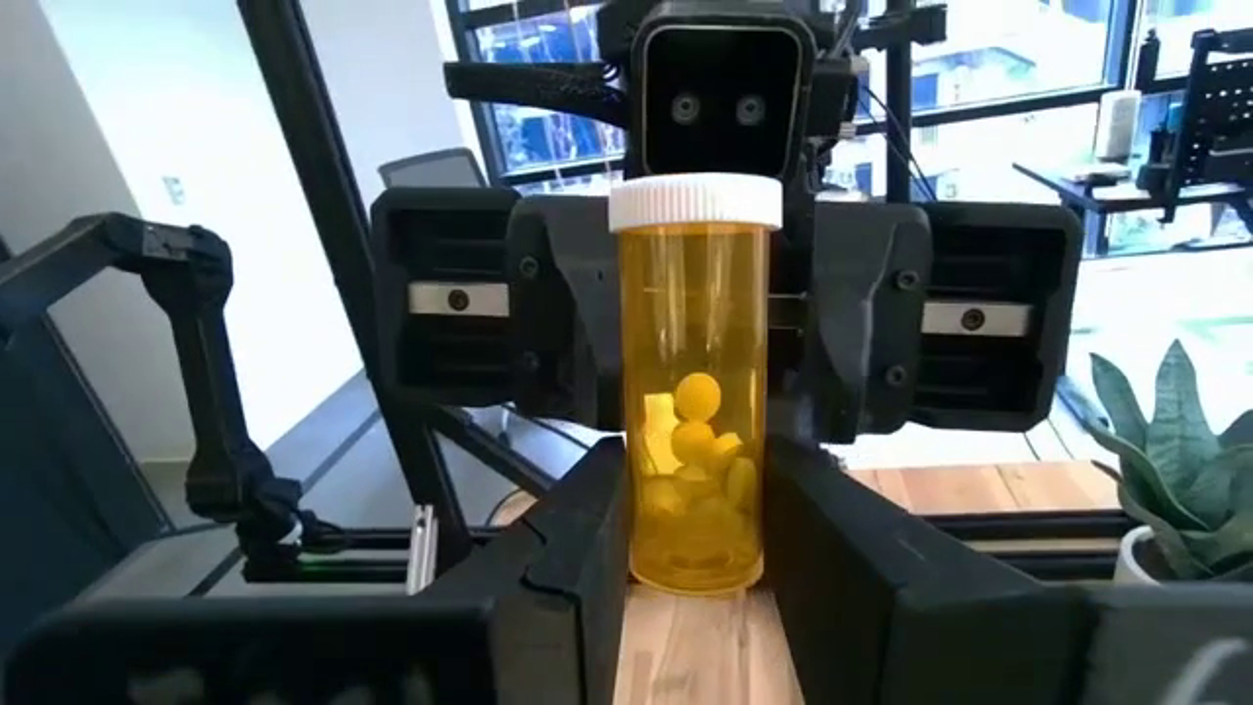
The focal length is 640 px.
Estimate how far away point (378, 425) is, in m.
2.93
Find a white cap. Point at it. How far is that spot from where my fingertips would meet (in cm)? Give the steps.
Where the fingertips would meet: pixel (700, 460), depth ≈ 10.9 cm
White cap: pixel (672, 198), depth ≈ 9.1 cm
Ahead = object depth - fingertip depth = 9.1 - 10.9 = -1.8 cm
Right of the fingertips ≈ -0.6 cm
Down from the fingertips ≈ -4.0 cm
Total distance = √(ahead² + right² + down²) = √((-1.8)² + (-0.6)² + (-4.0)²) = 4.4 cm
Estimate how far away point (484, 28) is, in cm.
330.3
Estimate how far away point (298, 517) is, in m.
0.77
